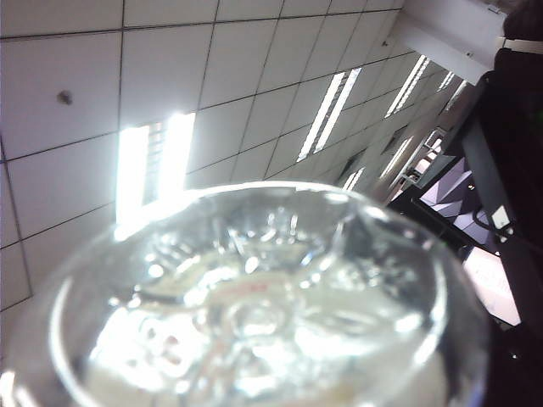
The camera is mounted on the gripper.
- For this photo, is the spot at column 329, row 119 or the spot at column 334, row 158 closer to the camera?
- The spot at column 329, row 119 is the nearer one.
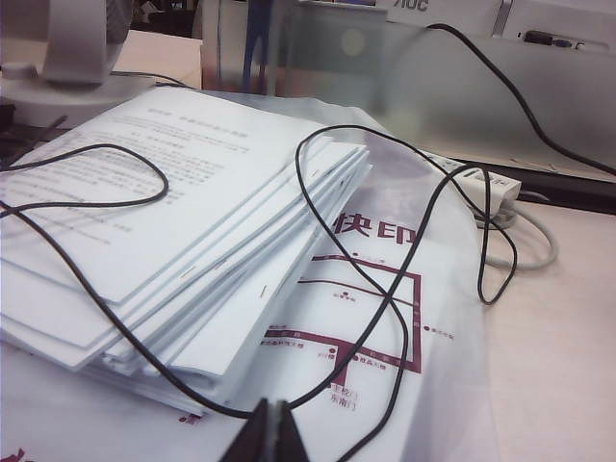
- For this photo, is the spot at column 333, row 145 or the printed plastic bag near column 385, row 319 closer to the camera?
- The printed plastic bag near column 385, row 319 is the nearer one.
